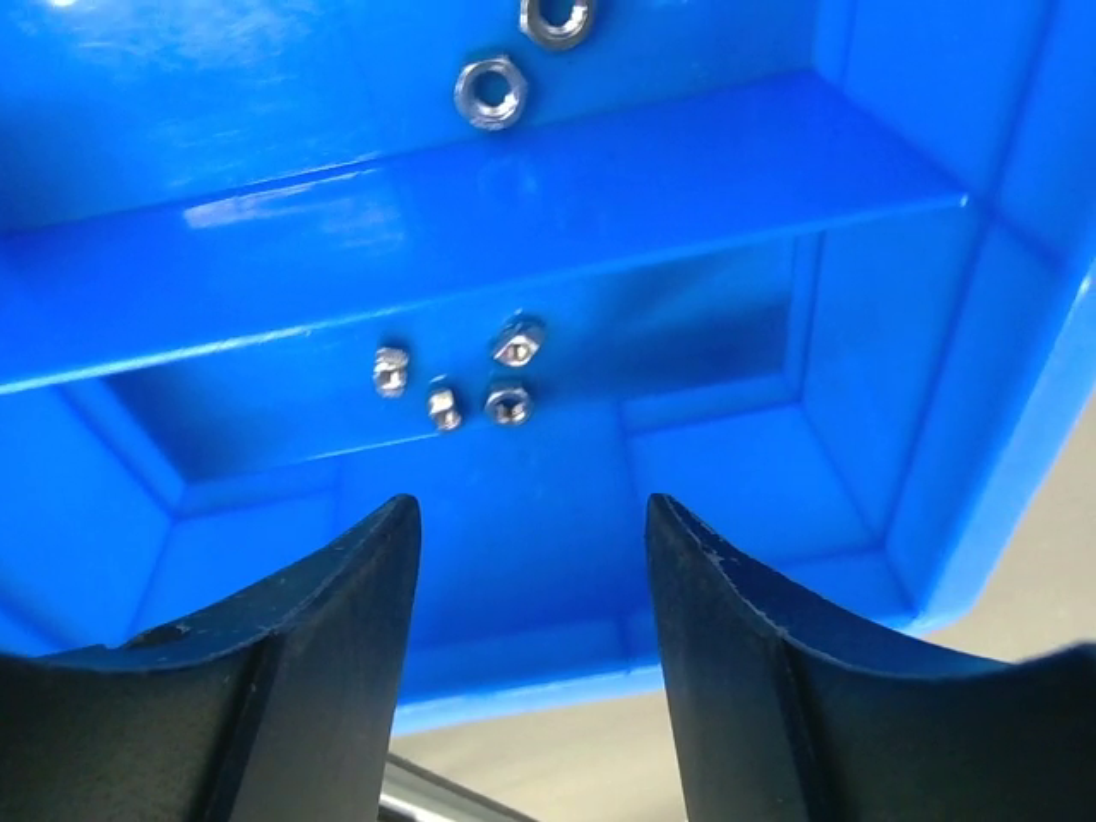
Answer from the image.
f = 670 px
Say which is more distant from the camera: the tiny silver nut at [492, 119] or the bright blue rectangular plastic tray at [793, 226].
the tiny silver nut
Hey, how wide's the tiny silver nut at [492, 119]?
1.4 centimeters
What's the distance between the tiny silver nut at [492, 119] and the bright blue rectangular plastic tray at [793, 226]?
6.6 centimeters
